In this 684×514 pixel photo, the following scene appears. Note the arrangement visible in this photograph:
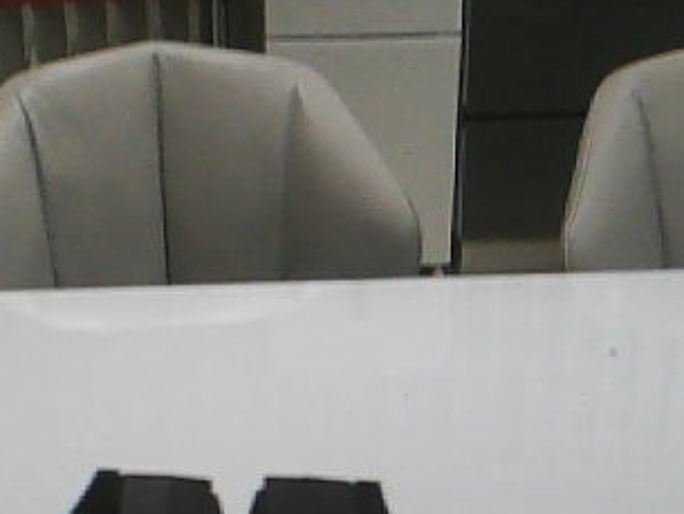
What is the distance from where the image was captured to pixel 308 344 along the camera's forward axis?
0.787 meters

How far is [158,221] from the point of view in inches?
45.70

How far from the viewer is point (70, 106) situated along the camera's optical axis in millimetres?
1142

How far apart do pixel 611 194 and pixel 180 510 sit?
1.003 metres

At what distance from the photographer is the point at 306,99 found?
3.862 ft

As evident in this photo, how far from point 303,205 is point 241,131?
10.8cm

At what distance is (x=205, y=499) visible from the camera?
11.0 centimetres

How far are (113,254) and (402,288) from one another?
0.360 meters

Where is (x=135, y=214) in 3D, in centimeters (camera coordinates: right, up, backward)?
(-21.8, 4.5, -114.9)

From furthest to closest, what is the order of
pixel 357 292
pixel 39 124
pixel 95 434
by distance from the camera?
pixel 39 124, pixel 357 292, pixel 95 434

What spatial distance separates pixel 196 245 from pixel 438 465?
612 mm

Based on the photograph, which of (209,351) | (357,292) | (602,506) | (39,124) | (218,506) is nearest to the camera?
(218,506)

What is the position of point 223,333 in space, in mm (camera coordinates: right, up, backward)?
(-88, -56, -807)

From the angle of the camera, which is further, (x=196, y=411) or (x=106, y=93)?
(x=106, y=93)

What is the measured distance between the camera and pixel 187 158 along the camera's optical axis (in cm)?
117.0

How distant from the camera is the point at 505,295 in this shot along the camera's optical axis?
0.900 meters

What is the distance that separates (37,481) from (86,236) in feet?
1.878

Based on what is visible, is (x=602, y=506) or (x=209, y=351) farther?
(x=209, y=351)

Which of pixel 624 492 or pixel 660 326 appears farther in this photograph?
pixel 660 326

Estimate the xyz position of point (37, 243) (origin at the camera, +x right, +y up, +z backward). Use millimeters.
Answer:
(-308, 14, -1090)

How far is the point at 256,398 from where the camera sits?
27.21 inches

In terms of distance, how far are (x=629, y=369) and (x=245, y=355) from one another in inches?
10.04

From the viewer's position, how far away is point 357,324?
0.831 m
